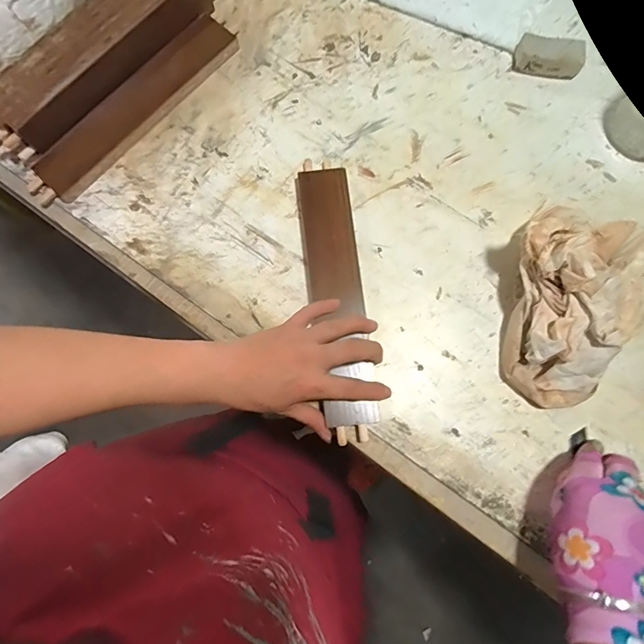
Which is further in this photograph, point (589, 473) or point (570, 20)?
point (570, 20)

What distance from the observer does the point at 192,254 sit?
1.383 feet

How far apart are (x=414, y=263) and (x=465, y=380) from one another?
0.127m

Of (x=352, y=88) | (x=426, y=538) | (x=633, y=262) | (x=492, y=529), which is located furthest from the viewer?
(x=426, y=538)

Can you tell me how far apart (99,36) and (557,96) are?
49.3 cm

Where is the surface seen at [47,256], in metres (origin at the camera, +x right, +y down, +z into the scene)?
(-0.923, -0.221, 1.381)

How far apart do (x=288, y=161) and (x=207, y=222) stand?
0.109 meters

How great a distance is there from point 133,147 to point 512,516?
0.529m

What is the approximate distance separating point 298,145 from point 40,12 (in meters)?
0.283

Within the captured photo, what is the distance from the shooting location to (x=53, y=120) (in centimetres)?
42.0

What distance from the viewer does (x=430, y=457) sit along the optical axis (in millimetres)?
383

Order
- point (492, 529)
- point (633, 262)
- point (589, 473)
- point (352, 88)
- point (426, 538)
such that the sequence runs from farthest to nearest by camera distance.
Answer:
point (426, 538), point (352, 88), point (633, 262), point (492, 529), point (589, 473)

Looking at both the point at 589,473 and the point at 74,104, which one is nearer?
the point at 589,473

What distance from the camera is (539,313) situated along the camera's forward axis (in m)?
0.366

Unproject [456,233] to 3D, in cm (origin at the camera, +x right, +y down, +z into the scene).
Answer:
(14.0, -9.2, 42.9)

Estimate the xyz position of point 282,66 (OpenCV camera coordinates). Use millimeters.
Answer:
(-44, -289, 465)

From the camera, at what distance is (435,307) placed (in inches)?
16.18

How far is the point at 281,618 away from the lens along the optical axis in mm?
186

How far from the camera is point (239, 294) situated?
1.356ft

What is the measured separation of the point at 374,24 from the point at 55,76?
13.74 inches

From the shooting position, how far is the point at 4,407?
26.5cm

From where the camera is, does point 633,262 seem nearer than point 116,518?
No

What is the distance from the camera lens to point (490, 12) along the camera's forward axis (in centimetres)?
47.4
